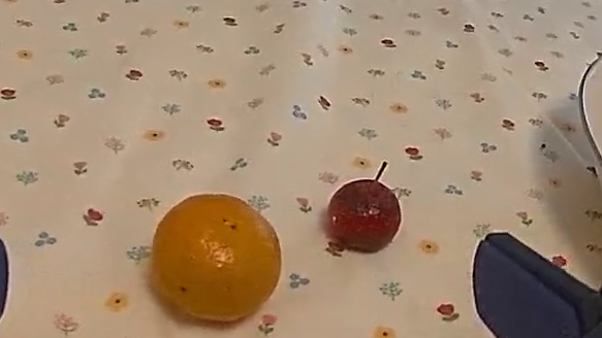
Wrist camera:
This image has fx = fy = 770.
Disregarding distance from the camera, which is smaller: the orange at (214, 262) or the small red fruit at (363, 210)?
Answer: The small red fruit
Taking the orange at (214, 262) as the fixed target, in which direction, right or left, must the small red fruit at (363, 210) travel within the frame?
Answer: Left
